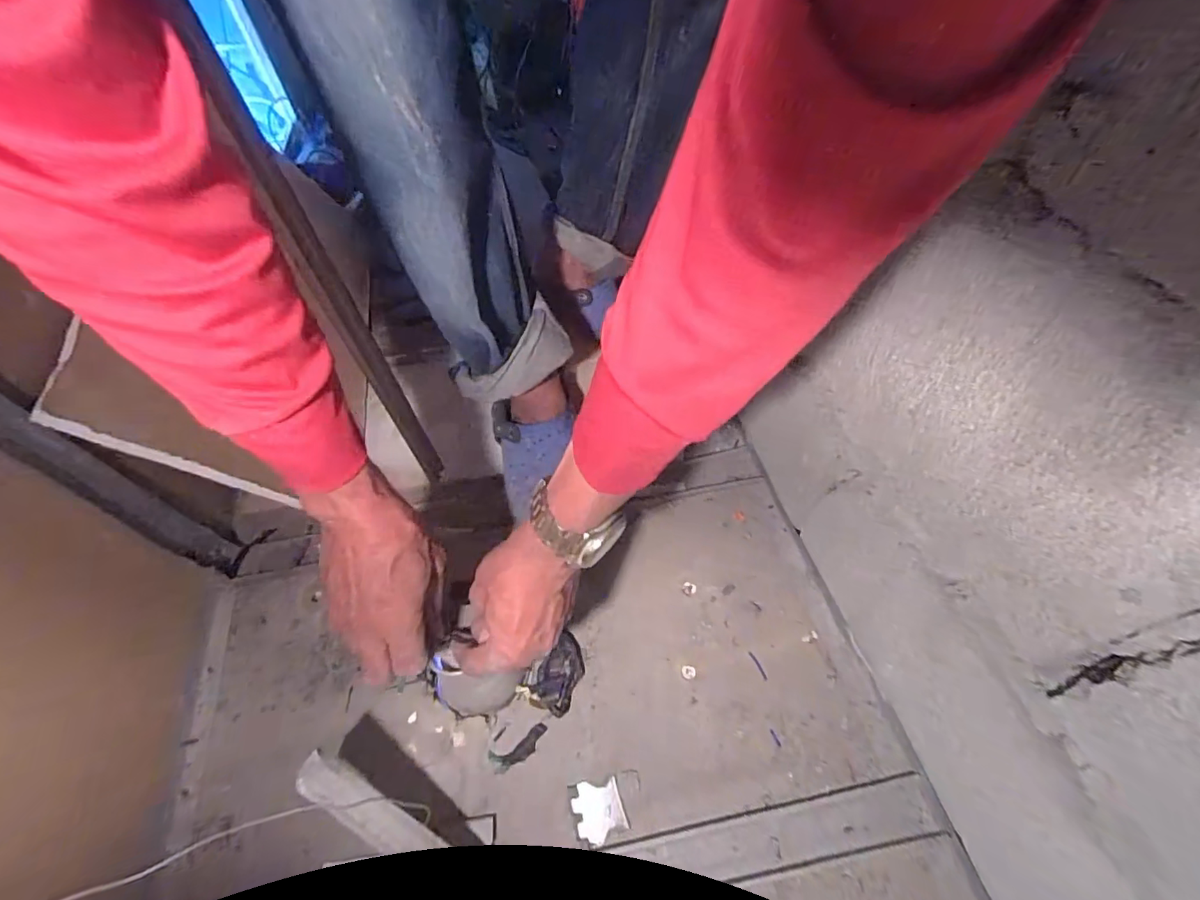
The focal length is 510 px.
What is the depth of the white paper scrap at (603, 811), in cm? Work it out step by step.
Opposite edges: (586, 781), (602, 846)
True span ≈ 6.9 cm
Apparent span = sqrt((602 - 586)^2 + (846 - 781)^2) = 67 px
Depth = focal length * true span / apparent span = 510 * 6.9 / 67 = 52.5 cm
